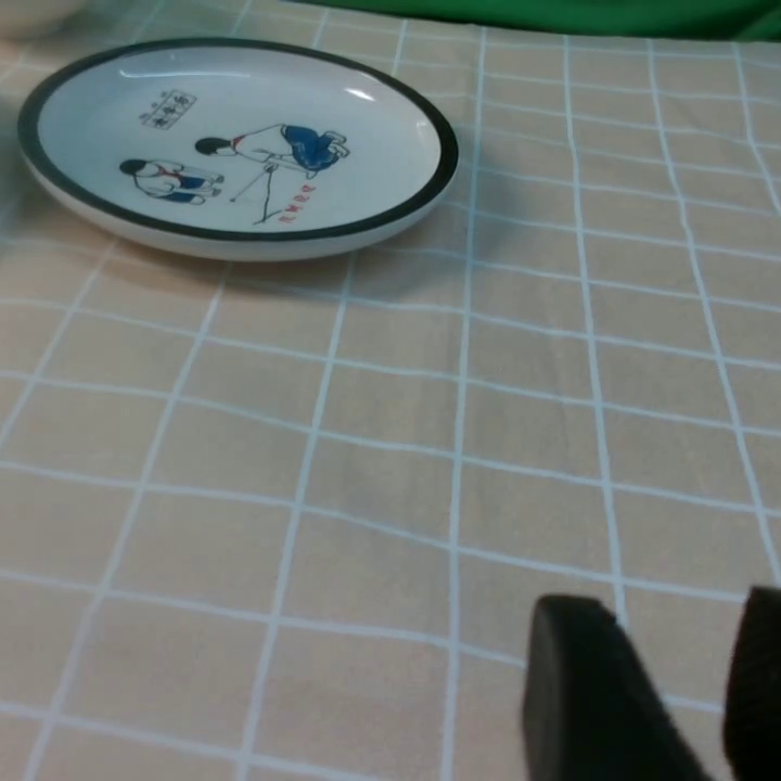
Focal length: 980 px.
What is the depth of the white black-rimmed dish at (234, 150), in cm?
42.6
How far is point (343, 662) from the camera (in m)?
0.266
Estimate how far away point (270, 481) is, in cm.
31.2
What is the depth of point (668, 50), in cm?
61.2
